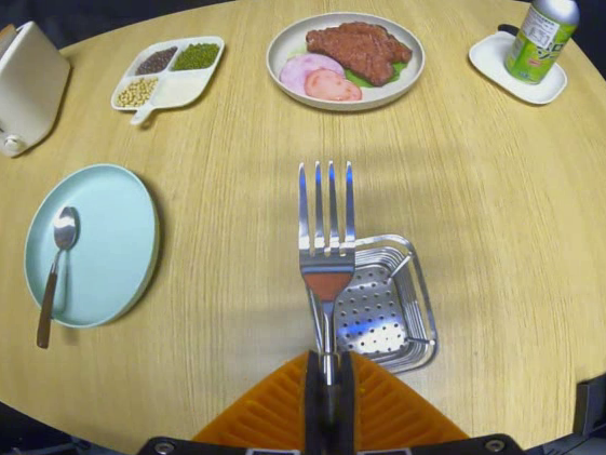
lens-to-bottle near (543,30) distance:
282 mm
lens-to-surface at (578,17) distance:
239 mm
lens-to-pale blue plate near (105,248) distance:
369 mm
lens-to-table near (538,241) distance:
310 mm
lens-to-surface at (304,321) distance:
320 mm
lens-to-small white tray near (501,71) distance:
393 mm
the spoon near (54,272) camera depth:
335 mm
